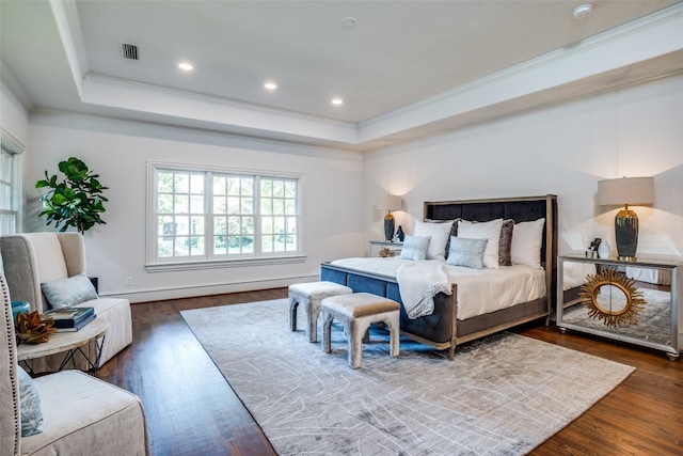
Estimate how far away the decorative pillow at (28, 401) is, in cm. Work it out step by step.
Edges: (19, 366), (23, 437)
True size ≈ 24.8 cm
Size in pixels = √((23 − 19)² + (437 − 366)²) = 71 px
Focal length ≈ 350 px
Depth = focal length × true size / size in pixels = 350 × 24.8 / 71 = 122.3 cm
